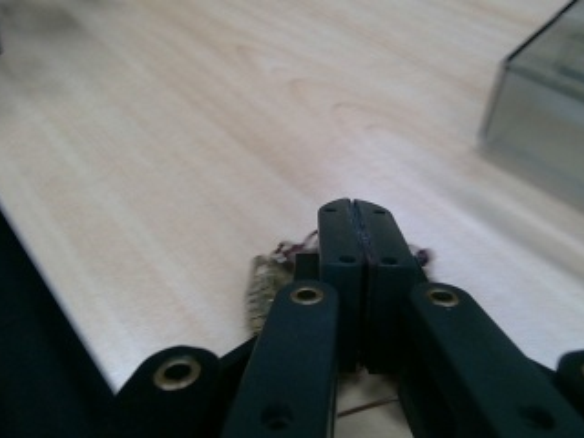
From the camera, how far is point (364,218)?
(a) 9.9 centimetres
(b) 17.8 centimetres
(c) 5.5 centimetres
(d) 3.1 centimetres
a
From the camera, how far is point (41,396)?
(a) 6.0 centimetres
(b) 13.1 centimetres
b
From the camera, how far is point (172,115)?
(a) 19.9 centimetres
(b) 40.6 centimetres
a
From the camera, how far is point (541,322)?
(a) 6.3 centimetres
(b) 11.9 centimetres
b
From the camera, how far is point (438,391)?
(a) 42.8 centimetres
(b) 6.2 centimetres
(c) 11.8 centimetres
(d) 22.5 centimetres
b
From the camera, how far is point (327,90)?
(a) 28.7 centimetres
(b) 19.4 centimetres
b
